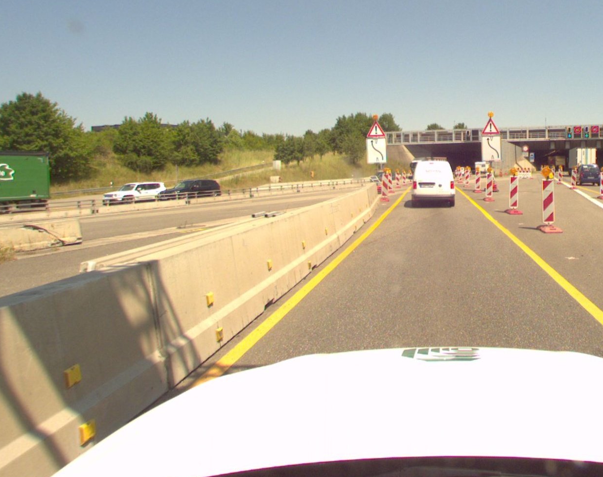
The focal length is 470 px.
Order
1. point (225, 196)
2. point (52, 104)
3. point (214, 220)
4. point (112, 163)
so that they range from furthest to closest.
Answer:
point (112, 163) > point (52, 104) > point (225, 196) > point (214, 220)

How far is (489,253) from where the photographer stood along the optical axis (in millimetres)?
8132

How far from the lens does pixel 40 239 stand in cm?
1181

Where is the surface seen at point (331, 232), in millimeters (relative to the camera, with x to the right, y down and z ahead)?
(624, -112, 9312)

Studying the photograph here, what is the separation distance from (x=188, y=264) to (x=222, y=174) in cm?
8070

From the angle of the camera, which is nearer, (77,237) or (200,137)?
(77,237)

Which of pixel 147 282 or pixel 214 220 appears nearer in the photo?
pixel 147 282

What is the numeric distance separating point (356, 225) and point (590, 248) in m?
5.56

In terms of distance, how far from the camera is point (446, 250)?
339 inches

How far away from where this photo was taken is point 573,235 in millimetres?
9681

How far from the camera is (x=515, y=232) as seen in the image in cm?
1054

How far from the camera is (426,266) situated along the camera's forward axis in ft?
24.4

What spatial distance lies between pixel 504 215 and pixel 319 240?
901 cm

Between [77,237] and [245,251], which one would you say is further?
[77,237]

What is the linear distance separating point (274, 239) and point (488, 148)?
24788mm

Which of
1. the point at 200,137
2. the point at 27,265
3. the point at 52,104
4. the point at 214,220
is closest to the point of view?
the point at 27,265

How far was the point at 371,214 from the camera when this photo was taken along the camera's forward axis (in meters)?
14.9

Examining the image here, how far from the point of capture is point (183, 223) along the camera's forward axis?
16583mm

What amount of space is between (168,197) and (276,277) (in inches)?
1105

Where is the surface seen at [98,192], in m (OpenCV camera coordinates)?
(-22.04, -5.67, 62.83)

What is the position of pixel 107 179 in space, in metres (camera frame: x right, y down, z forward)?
(-22.42, -7.54, 66.52)

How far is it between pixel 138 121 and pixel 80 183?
16628 mm

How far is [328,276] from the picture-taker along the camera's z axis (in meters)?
7.18
